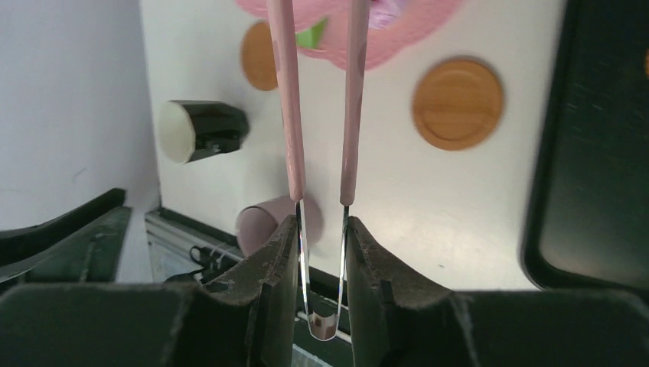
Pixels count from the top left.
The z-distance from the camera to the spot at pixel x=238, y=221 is 438 millimeters.
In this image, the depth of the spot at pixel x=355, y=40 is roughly 107 millimeters.
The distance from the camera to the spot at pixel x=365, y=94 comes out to 386 millimeters.
